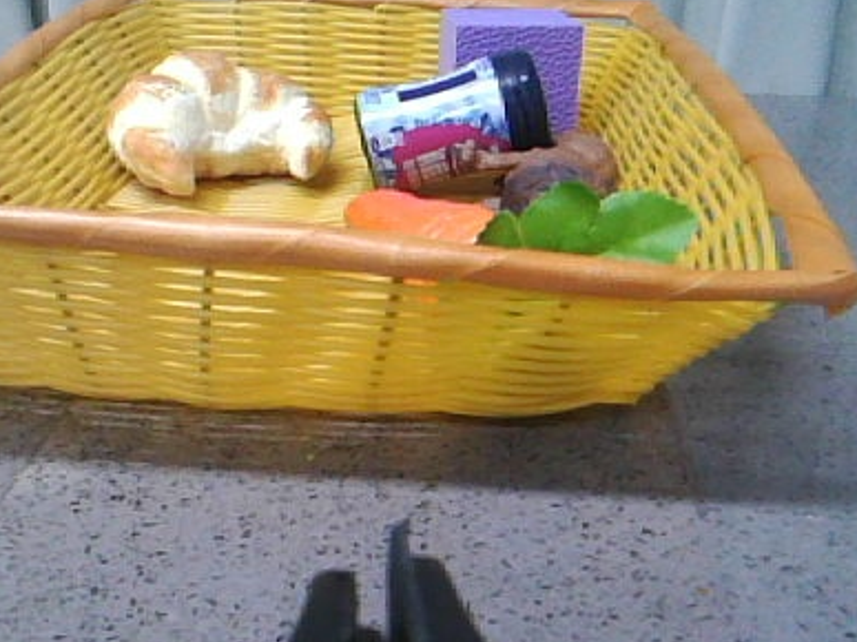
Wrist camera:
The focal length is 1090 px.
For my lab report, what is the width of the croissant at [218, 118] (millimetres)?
About 57 millimetres

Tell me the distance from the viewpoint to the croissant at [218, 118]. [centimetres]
About 47.8 centimetres

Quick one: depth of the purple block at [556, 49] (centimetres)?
About 49.5 centimetres

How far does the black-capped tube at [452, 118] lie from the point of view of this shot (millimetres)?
About 452 millimetres

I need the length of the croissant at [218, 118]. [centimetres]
About 9.5 centimetres

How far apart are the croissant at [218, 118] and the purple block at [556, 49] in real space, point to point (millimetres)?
About 156 millimetres

